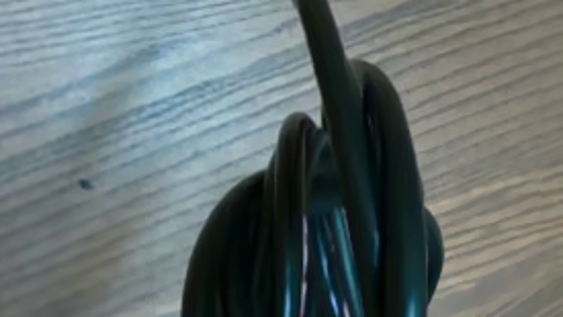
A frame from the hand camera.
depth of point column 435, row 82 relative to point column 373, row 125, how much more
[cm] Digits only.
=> 28.2
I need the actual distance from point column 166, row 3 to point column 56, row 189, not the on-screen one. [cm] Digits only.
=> 10.3
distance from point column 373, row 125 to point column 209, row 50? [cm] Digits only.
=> 26.0
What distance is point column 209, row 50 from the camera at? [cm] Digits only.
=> 34.9
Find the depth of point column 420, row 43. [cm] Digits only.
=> 38.0
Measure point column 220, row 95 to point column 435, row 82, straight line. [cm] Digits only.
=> 12.4
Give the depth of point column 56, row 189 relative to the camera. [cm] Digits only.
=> 32.8
